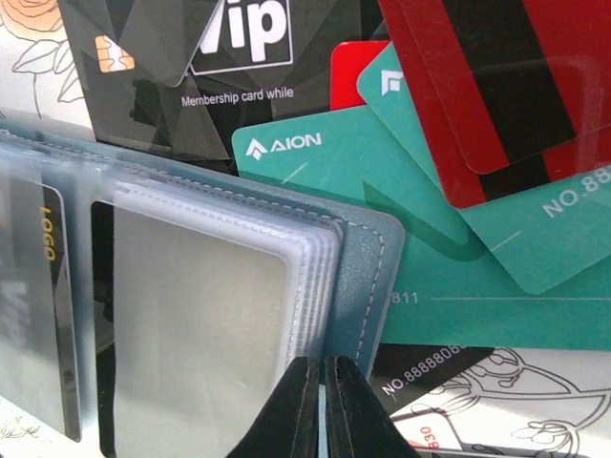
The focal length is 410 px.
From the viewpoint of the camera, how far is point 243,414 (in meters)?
0.10

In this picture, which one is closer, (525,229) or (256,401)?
(525,229)

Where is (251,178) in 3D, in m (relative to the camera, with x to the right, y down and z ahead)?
(-0.012, -0.012, 0.096)

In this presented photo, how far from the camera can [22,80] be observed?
4.62 inches

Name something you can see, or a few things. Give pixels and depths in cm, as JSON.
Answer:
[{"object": "card holder", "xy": [362, 277], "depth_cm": 8.9}]

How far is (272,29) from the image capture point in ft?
0.28

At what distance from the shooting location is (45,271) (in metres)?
0.12

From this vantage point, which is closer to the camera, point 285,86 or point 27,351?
point 285,86

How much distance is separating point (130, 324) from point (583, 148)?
0.11 metres

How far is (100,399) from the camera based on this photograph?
124 millimetres

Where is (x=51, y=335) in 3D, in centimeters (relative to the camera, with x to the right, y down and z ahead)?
(-7.7, 3.2, 12.5)

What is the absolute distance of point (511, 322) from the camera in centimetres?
8.3

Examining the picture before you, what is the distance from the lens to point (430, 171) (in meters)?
0.08

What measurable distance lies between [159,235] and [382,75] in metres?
0.06

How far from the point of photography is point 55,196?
0.11 meters

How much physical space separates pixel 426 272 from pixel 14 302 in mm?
123

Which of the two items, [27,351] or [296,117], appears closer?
[296,117]

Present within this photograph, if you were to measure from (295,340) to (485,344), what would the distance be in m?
0.04
